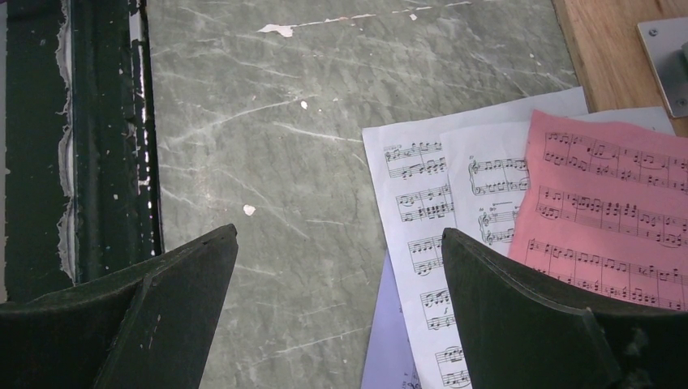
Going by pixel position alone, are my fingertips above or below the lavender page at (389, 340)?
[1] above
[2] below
[1] above
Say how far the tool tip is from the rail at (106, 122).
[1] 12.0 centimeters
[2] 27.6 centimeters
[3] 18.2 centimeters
[2] 27.6 centimeters
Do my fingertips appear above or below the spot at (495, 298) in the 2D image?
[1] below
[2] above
[2] above
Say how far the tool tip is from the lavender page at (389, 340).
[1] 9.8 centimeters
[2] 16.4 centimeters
[2] 16.4 centimeters
